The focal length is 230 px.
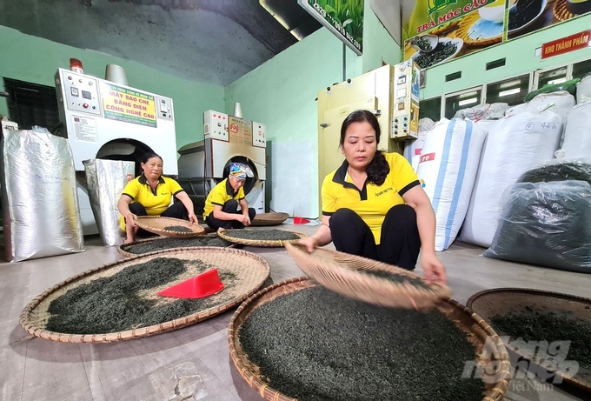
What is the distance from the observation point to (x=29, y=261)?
4.57ft

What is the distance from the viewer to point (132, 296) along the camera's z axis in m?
0.80

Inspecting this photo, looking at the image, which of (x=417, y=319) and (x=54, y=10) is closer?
(x=417, y=319)

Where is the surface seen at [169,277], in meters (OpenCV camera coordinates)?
(-0.53, 0.32, 0.95)

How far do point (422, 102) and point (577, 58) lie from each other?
1.53 meters

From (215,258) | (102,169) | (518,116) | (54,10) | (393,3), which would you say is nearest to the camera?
(215,258)

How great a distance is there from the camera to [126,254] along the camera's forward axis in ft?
4.31

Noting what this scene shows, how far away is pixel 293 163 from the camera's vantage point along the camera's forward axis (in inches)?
132

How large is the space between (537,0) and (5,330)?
16.7 feet

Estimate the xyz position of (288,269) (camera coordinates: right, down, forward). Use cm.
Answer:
(-4, 37, 123)

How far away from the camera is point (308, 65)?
304 cm

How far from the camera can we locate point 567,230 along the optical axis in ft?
3.67

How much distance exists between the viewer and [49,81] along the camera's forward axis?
2.72 metres

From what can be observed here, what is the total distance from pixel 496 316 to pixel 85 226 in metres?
2.87

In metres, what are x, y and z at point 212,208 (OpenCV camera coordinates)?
(-0.77, 0.07, 2.10)

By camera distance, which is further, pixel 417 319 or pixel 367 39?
pixel 367 39

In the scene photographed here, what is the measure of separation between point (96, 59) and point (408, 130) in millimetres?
4114

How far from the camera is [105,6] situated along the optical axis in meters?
2.56

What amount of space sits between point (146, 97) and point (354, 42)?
228cm

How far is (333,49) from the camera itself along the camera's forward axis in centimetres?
277

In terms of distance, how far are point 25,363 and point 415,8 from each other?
5.11 metres

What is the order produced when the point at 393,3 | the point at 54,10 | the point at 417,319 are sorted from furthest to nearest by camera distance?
the point at 393,3
the point at 54,10
the point at 417,319

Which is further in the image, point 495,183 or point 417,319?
point 495,183
